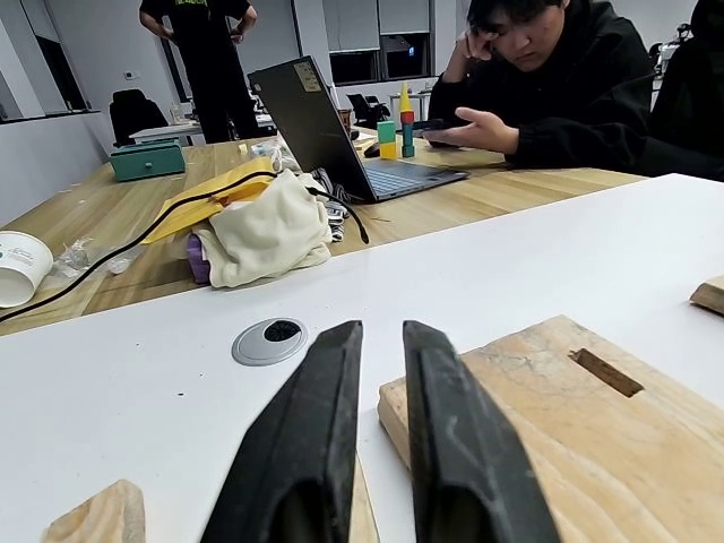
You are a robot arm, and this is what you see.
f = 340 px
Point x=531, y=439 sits 15.2 centimeters from the camera.
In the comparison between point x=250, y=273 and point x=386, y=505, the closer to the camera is point x=386, y=505.
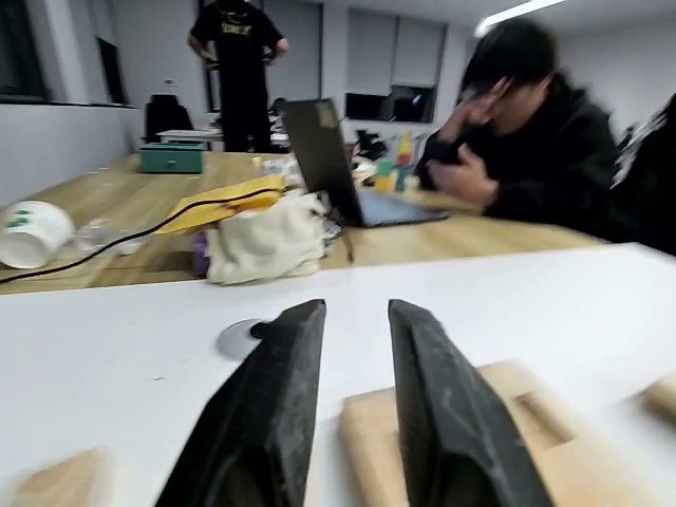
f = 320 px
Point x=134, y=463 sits 17.9 centimeters from the camera.
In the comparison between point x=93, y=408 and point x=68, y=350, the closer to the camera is point x=93, y=408.
